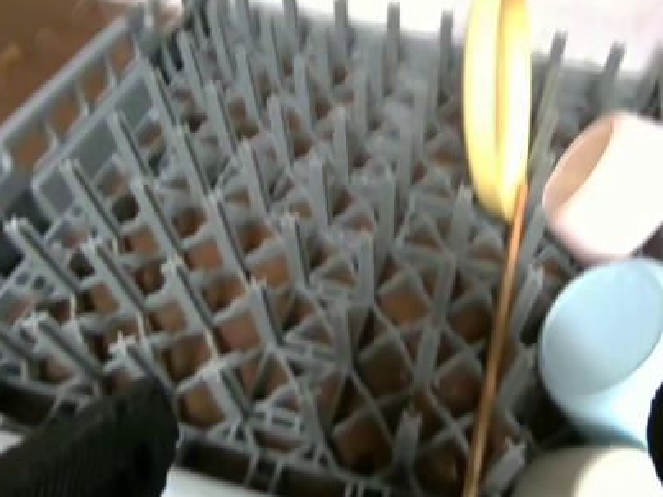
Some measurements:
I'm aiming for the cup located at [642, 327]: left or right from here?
right
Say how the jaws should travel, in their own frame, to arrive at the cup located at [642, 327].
12.6 centimetres to the right, then 10.4 centimetres down, then 15.8 centimetres forward
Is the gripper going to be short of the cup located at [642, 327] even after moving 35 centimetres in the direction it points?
no
